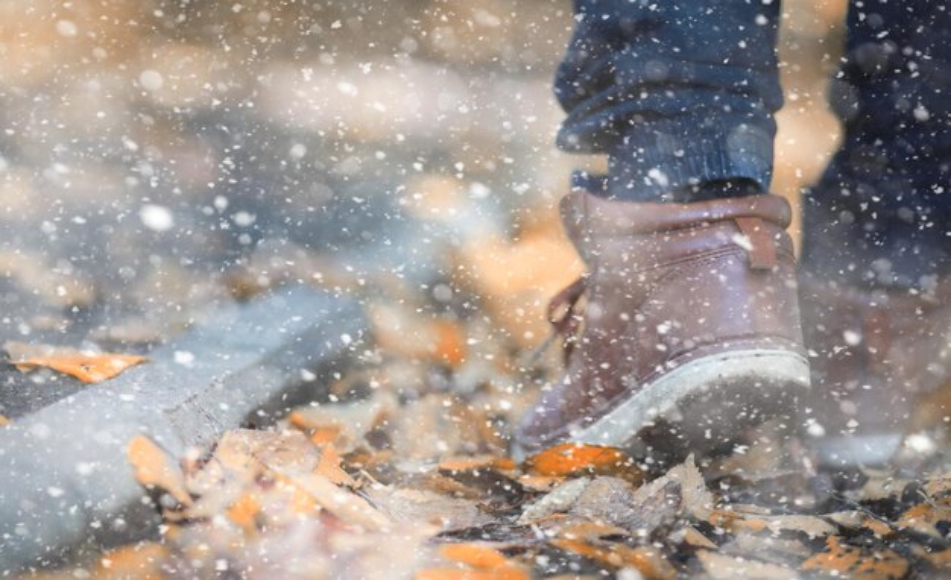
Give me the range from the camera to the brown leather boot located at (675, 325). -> Depth: 61.7 cm.
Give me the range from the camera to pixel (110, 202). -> Depth: 86.6 cm.
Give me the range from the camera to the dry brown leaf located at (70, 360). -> Depth: 69.8 cm.
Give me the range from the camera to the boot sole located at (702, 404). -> Depth: 59.6 cm.
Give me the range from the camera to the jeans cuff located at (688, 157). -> Depth: 62.8 cm.
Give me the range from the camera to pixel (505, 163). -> Depth: 90.9 cm.
